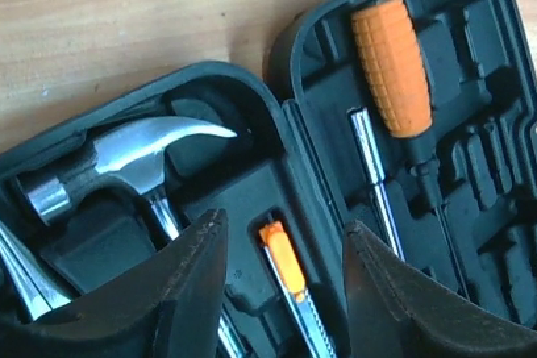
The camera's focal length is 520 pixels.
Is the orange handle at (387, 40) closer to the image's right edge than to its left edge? Yes.
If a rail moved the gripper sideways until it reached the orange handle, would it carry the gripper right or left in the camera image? Right.
